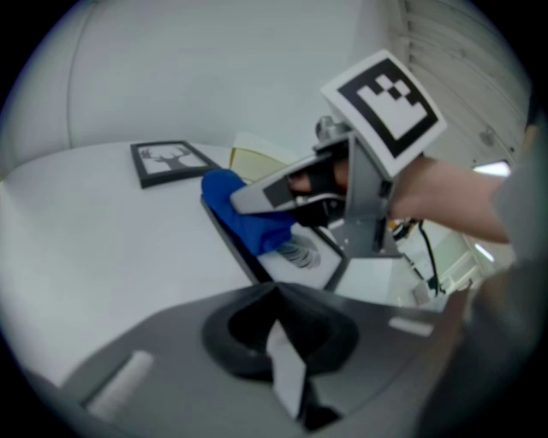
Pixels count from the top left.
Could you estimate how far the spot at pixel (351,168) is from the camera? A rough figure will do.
About 3 in.
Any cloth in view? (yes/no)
Yes.
